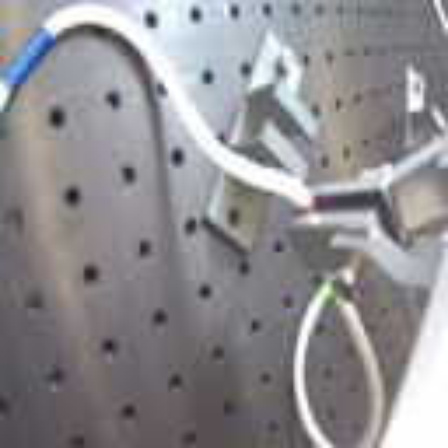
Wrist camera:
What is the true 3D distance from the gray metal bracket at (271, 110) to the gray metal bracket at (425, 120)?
About 176 mm

